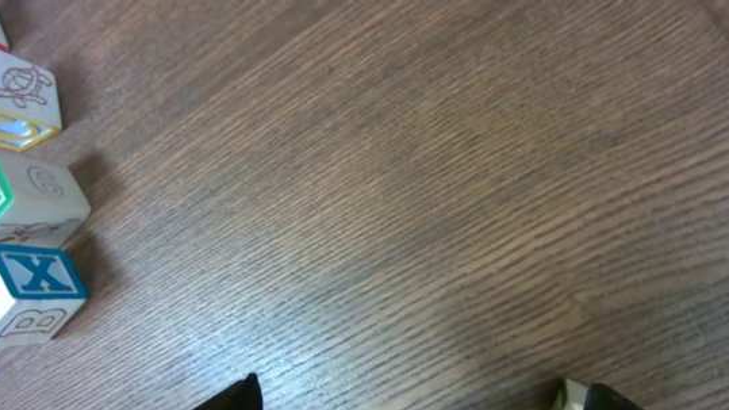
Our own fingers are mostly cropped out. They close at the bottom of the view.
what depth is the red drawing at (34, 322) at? 17.9 centimeters
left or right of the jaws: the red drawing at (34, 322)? left
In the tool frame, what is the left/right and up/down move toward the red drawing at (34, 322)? 16.0 centimeters to the left and 3.3 centimeters down
